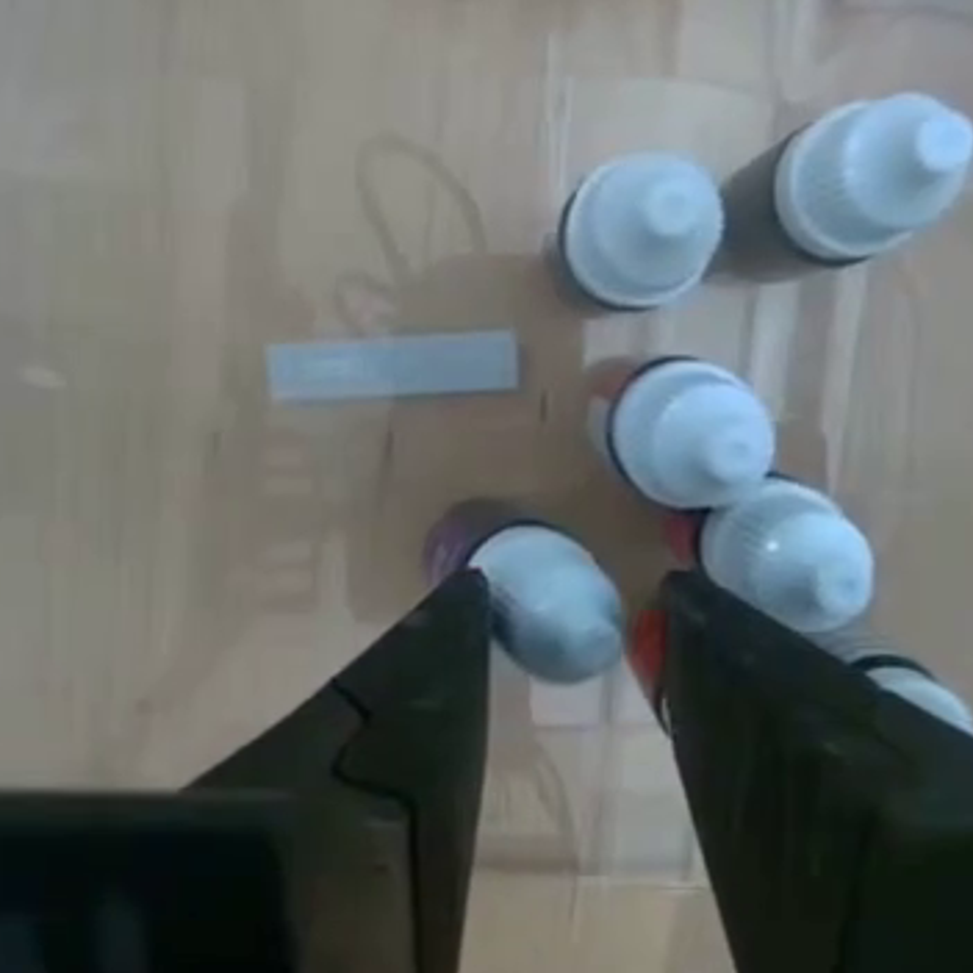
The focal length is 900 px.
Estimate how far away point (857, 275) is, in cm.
13.5
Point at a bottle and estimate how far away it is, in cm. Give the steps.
Location: (860, 181)
Edge pixels: (807, 129), (883, 251)
Size in pixels = √((883 - 807)² + (251 - 129)²) = 144 px
Actual size ≈ 1.6 cm
Distance = focal length × actual size / size in pixels = 900 × 1.6 / 144 = 10.0 cm
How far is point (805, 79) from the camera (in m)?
0.132
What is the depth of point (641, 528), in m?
0.139
